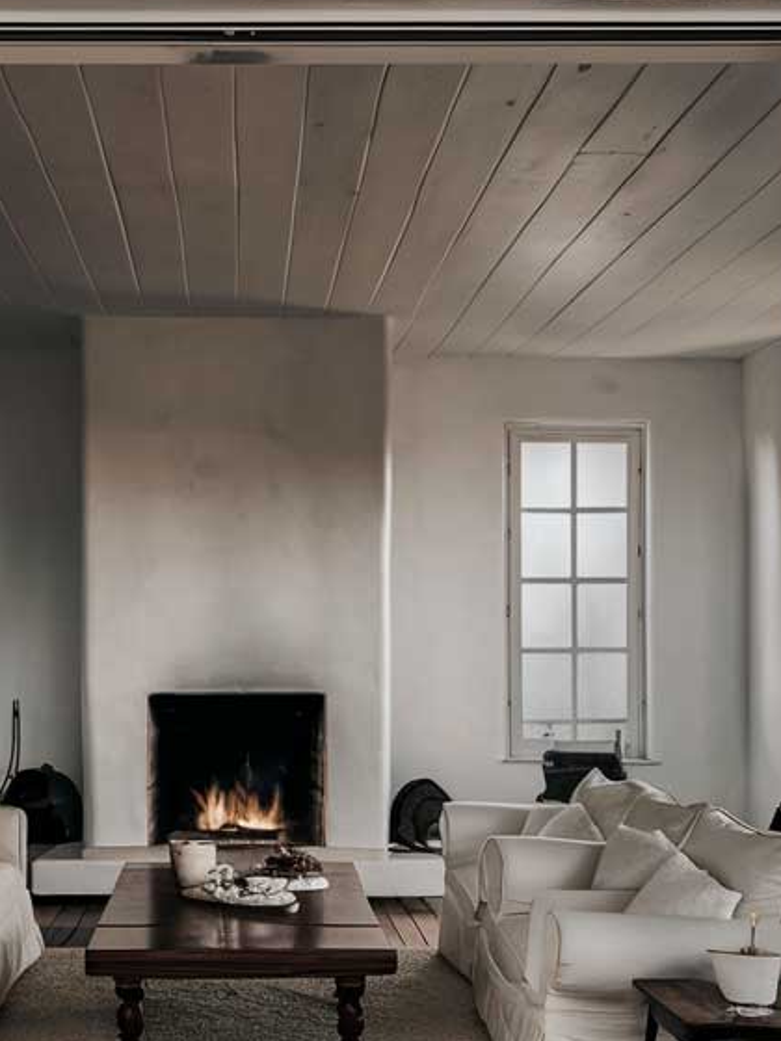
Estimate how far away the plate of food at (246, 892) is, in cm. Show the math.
Endpoints: (183, 886), (296, 911)
Physical size ≈ 38.3 cm
Size in the image = √((296 - 183)² + (911 - 886)²) = 116 px
Focal length ≈ 1570 px
Distance from the camera = focal length · physical size / size in the image = 1570 · 38.3 / 116 = 518.4 cm
